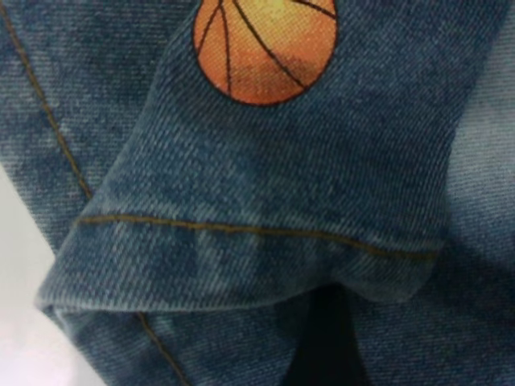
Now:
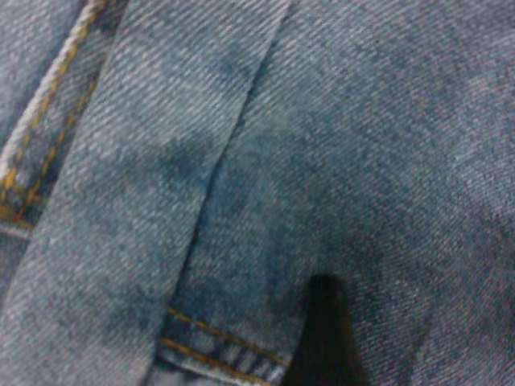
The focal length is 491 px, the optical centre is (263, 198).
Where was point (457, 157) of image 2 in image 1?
out of view
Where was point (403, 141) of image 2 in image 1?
out of view
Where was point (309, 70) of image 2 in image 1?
out of view
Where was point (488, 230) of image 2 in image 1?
out of view
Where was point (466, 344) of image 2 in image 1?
out of view
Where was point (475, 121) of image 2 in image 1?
out of view
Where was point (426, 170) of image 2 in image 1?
out of view
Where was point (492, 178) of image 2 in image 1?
out of view
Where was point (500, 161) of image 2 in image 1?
out of view
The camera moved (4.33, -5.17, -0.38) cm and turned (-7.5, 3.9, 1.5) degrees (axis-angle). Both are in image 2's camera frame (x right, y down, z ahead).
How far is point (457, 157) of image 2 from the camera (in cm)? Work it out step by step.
In image 1: out of view, so can't triangulate
Depth ≈ 12.8 cm
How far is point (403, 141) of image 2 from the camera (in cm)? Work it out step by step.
In image 1: out of view, so can't triangulate
Depth ≈ 12.5 cm
